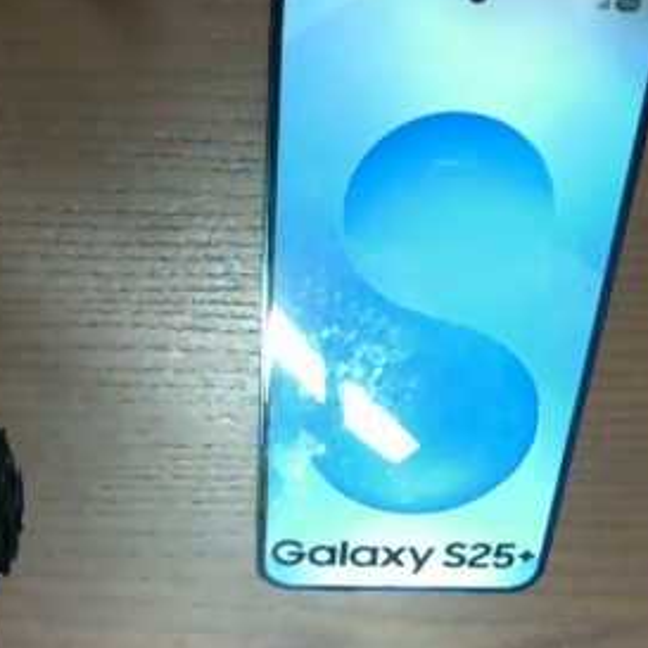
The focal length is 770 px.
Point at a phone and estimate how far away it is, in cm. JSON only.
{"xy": [452, 226], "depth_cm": 16.0}
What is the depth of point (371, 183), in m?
0.15
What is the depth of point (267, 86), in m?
0.15
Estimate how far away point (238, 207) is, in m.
0.17
